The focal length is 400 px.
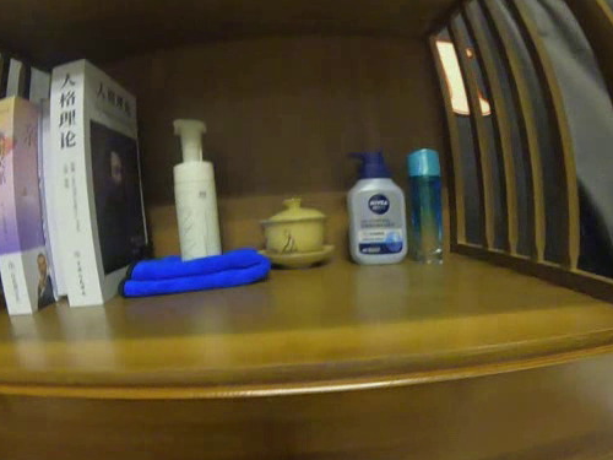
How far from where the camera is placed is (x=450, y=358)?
16.2 cm

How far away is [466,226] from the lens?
0.492 m

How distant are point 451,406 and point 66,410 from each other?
0.177 m

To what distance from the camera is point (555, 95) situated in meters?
0.272

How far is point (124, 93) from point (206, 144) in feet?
0.434

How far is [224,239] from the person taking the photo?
19.74 inches

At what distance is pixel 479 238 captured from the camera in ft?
1.515

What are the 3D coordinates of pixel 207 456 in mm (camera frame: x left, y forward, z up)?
(43, 144, -111)

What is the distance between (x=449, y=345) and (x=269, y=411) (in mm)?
91

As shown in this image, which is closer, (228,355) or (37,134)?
(228,355)

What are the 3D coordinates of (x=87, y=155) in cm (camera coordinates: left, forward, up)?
(18.5, 31.2, 8.6)

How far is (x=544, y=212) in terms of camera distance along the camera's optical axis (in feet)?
1.051

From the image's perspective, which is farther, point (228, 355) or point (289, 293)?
point (289, 293)

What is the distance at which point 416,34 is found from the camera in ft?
1.680

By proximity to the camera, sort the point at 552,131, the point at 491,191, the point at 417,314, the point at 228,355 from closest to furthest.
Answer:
the point at 228,355
the point at 417,314
the point at 552,131
the point at 491,191

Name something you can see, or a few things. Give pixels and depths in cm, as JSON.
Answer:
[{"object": "drawer", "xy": [275, 452], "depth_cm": 14.7}]

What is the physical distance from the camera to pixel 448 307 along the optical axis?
242 millimetres

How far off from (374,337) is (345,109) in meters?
0.408
